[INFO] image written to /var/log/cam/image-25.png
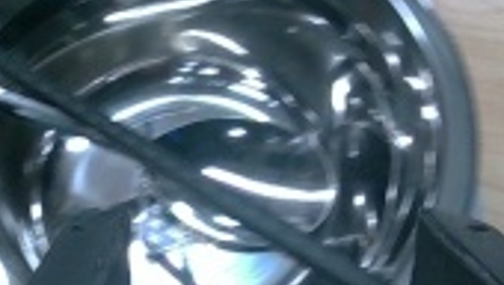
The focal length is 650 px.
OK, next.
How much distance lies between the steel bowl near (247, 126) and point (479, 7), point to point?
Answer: Approximately 0.095 m
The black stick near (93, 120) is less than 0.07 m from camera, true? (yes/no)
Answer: No
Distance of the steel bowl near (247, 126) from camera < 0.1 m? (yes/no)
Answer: No
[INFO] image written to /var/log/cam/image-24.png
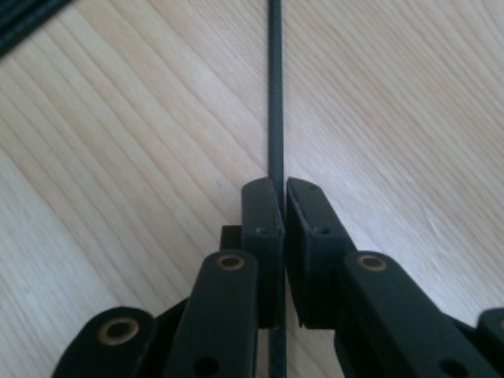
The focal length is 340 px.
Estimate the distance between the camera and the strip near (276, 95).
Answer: Approximately 0.120 m
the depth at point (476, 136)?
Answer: Approximately 0.117 m
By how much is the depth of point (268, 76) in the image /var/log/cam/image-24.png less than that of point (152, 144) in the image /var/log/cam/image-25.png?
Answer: 0.040 m
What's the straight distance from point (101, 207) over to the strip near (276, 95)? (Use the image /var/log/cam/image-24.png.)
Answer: Approximately 0.071 m
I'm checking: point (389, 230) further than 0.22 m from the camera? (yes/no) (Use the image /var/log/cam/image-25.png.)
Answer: No
